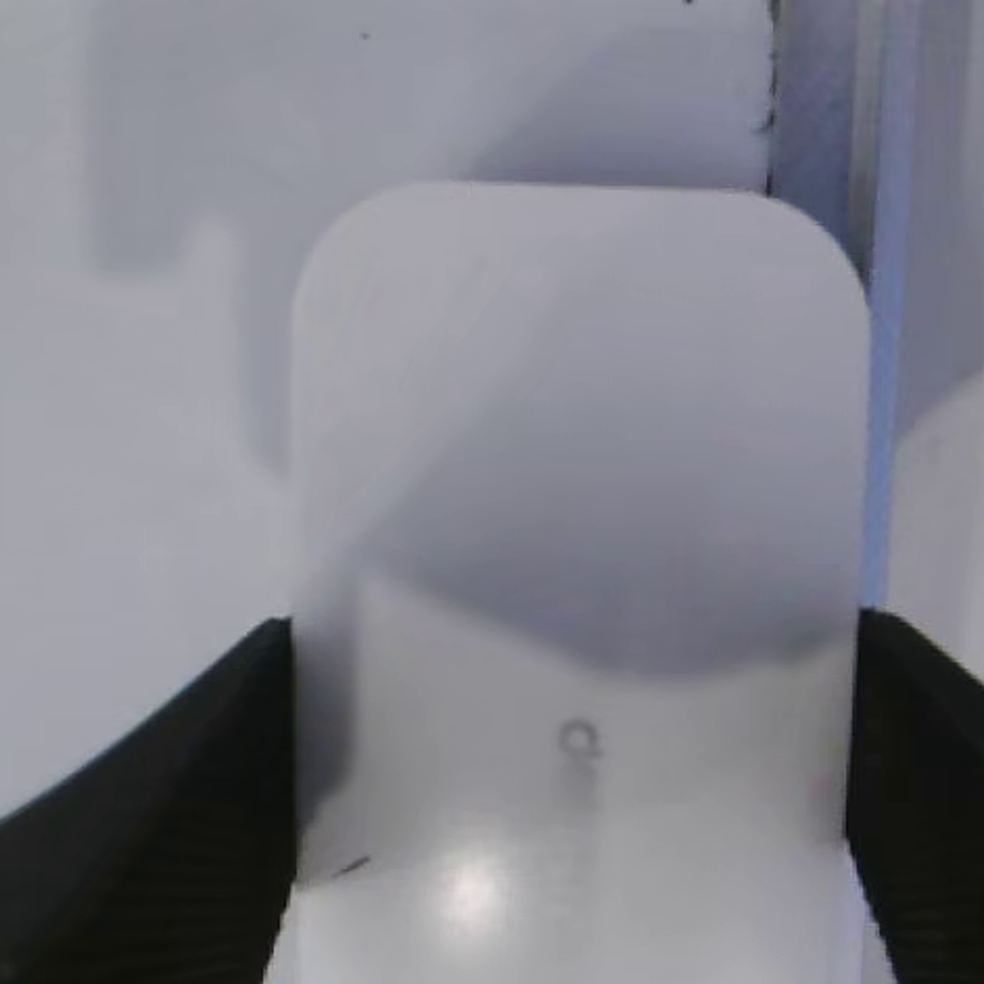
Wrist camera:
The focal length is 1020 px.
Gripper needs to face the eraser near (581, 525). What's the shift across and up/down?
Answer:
Right: 1 millimetre and up: 23 millimetres.
